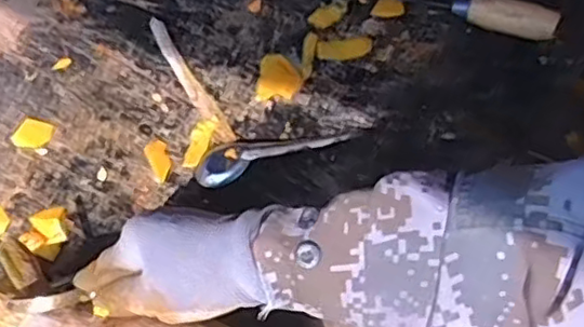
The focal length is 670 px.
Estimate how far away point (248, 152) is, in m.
0.59
